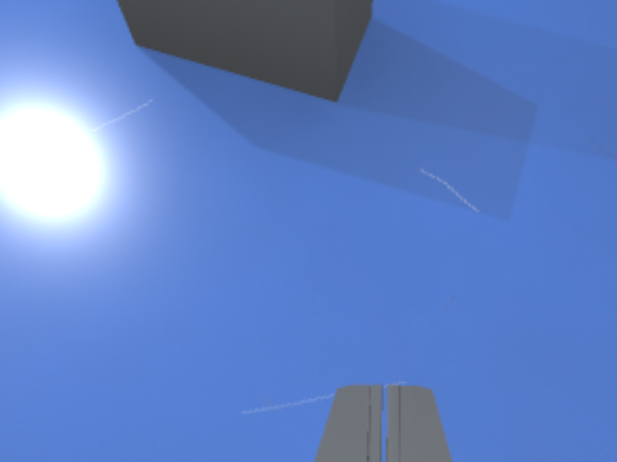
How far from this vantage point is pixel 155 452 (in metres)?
0.186

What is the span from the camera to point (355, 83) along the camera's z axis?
0.221 metres

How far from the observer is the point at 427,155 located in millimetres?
211

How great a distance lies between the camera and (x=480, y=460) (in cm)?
18.1

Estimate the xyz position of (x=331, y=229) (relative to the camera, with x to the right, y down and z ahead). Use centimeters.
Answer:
(0.6, 0.0, 20.4)

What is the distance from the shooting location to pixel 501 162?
0.687 feet

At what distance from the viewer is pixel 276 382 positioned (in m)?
0.190

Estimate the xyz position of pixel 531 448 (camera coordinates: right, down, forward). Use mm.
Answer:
(52, 51, 181)

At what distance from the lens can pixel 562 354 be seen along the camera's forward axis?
0.189 m

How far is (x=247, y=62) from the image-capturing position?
0.707ft

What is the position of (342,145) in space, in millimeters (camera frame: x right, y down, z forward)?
(9, -24, 214)

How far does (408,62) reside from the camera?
0.733 feet
